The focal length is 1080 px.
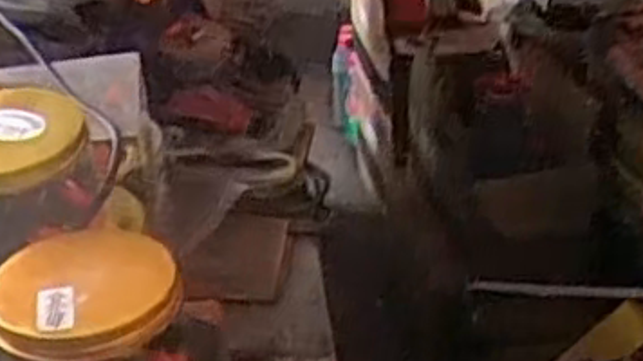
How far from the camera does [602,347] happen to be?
1.50 meters

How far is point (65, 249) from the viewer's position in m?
0.49

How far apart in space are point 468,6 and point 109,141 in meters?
1.89

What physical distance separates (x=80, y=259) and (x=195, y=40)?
0.53 metres

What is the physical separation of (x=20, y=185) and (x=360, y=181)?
2.45 meters

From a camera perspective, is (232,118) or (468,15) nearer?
(232,118)

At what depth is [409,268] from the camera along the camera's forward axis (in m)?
1.77

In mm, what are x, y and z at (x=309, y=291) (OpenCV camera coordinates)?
(-8, 78, 758)

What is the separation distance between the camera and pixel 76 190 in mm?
553

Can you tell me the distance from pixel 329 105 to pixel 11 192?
2.46 meters

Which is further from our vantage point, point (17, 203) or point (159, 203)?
point (159, 203)

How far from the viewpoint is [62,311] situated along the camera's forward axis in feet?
1.48

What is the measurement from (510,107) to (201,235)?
1431 mm

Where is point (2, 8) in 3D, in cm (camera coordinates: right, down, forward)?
(-25.4, -13.8, 84.7)

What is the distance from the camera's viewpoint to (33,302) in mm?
465

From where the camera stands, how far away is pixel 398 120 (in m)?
2.19

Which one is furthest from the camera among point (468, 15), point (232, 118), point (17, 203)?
point (468, 15)

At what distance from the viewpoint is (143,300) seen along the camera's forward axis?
0.46 m

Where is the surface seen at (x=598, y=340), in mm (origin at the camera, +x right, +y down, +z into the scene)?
(378, 218, 1503)

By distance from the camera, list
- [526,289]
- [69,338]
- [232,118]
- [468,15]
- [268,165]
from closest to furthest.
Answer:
[69,338], [268,165], [232,118], [526,289], [468,15]

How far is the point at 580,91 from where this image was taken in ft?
7.04

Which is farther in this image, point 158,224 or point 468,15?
point 468,15

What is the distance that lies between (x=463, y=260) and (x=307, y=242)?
1044 millimetres
